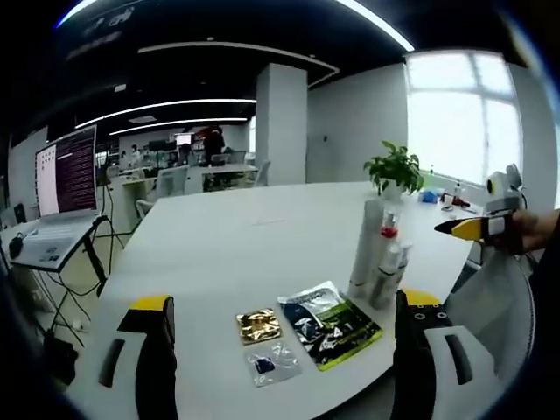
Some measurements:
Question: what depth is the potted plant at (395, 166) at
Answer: About 0.898m from the camera.

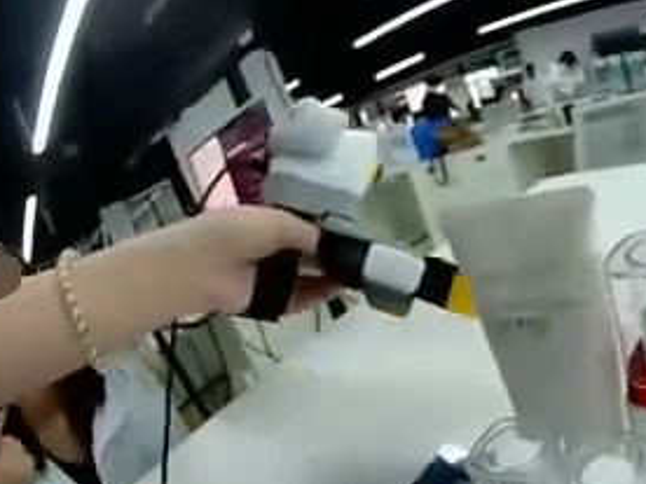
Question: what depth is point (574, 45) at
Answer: About 4.505m from the camera.

